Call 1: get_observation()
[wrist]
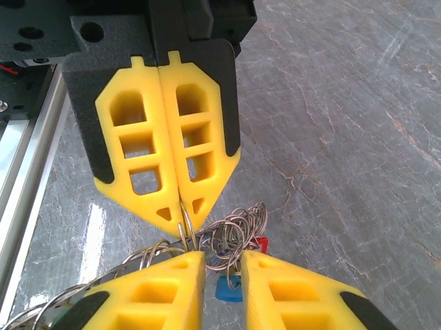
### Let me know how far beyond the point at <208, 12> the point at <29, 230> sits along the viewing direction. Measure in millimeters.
My estimate is 148 mm.

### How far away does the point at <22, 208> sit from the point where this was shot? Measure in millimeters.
That's 248 mm.

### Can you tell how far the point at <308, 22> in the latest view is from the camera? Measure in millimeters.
438 mm.

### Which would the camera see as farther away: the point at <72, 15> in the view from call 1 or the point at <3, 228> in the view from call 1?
The point at <3, 228> in the view from call 1 is further.

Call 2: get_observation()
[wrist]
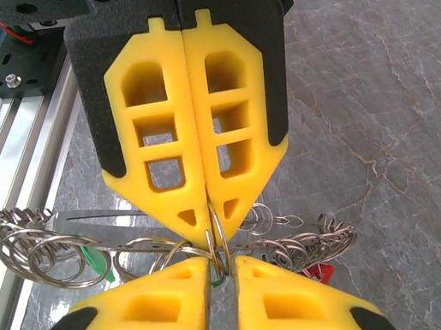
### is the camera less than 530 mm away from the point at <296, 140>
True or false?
True.

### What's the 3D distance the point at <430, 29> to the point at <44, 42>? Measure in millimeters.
I'd say 389 mm.

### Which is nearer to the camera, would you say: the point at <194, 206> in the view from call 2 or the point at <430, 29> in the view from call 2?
The closer one is the point at <194, 206> in the view from call 2.

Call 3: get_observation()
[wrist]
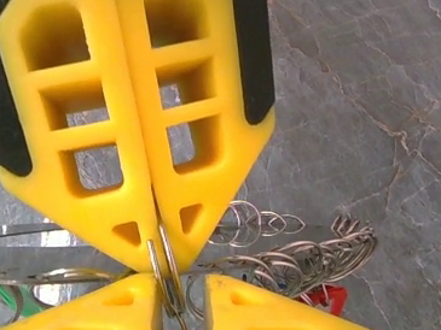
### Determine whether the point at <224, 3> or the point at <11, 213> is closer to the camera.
I'd say the point at <224, 3>.

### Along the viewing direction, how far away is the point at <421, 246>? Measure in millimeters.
It's roughly 229 mm from the lens.

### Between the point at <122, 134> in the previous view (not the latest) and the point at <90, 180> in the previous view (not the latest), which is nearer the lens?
The point at <122, 134> in the previous view (not the latest) is closer.

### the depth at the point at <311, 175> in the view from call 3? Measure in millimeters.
The depth is 248 mm.

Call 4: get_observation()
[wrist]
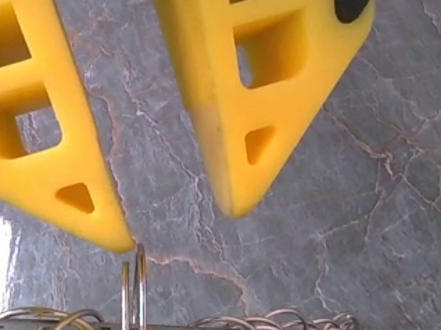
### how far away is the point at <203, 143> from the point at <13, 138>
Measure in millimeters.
approx 34 mm

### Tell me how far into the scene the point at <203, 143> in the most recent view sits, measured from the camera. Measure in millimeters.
Roughly 99 mm.

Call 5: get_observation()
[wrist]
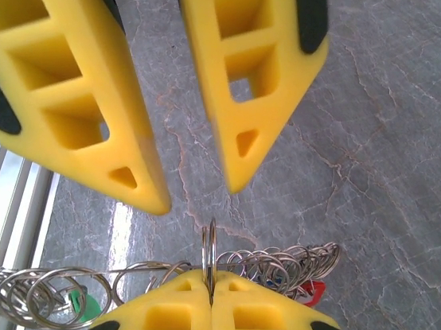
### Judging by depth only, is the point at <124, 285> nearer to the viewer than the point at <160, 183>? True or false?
False.

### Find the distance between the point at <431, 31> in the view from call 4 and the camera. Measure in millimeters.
310 mm from the camera.

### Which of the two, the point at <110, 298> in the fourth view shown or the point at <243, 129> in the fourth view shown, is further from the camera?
The point at <110, 298> in the fourth view shown, I'd say.

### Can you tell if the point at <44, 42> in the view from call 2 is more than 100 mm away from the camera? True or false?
True.

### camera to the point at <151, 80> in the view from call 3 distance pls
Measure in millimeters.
The point at <151, 80> in the view from call 3 sits about 82 mm away.

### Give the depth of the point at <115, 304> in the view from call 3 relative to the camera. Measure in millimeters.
That's 79 mm.

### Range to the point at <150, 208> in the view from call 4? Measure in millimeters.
Its depth is about 256 mm.

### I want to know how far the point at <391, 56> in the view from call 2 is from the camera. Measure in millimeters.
Depth: 300 mm.

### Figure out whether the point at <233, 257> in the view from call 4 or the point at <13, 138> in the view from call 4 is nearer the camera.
The point at <13, 138> in the view from call 4 is in front.

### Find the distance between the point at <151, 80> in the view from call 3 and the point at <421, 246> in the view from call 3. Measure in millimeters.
They're about 187 mm apart.

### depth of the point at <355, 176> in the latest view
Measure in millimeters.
Maybe 253 mm.

